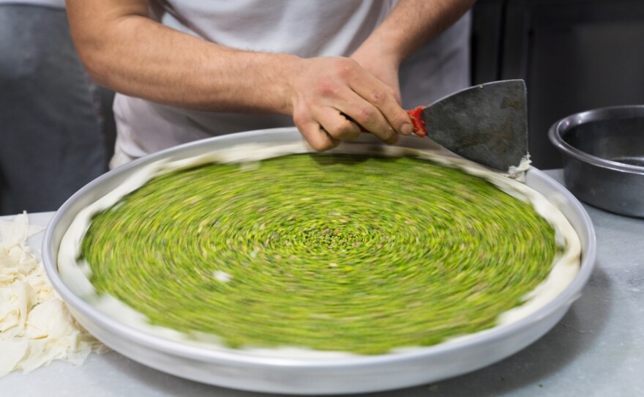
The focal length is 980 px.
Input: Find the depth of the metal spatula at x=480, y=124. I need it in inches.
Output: 43.9 in.
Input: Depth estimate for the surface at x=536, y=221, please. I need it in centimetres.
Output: 103.8 cm.
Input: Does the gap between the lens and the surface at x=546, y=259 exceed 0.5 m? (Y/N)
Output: Y.
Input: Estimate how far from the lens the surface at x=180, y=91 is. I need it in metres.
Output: 1.332 m.
